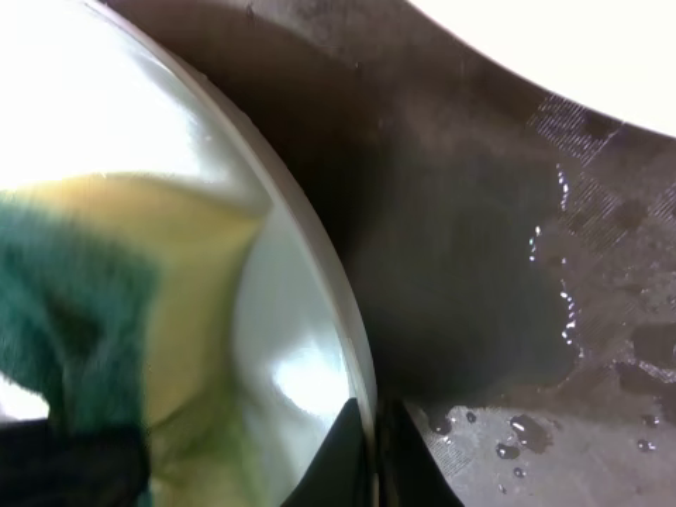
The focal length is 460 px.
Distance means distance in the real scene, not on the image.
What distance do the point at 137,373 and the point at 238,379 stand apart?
2.3 centimetres

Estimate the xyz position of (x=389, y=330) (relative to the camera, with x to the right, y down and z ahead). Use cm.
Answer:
(1.2, 1.7, 10.2)

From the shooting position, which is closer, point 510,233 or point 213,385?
point 510,233

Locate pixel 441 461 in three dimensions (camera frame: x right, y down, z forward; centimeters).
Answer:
(2.4, 4.9, 10.5)

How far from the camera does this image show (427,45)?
0.082m

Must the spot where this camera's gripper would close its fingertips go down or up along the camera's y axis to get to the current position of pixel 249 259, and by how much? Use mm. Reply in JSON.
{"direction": "up", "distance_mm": 33}

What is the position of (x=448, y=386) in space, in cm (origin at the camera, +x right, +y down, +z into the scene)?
(2.4, 2.9, 9.9)

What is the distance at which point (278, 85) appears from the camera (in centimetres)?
9.8

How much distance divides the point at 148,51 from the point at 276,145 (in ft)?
0.104

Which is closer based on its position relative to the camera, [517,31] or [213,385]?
[517,31]

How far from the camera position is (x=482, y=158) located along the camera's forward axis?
0.271ft

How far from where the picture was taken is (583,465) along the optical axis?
8.9 cm

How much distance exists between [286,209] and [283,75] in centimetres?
2.8

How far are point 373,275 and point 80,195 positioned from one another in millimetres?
59

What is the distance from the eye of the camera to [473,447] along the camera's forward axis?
0.100m

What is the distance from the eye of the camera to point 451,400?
10.0 cm

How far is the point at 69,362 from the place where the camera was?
0.306ft

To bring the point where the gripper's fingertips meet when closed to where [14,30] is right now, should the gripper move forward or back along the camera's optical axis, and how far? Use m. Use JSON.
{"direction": "forward", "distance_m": 0.019}

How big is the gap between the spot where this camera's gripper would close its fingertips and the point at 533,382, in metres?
0.034

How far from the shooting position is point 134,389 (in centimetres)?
9.7

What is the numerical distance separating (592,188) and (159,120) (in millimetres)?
87

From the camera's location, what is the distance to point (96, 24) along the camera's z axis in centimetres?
10.1

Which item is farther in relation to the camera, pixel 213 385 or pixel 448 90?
pixel 213 385

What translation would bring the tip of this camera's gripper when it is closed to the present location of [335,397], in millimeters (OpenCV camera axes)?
(-8, -2, 7)

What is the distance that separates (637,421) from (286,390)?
0.239ft
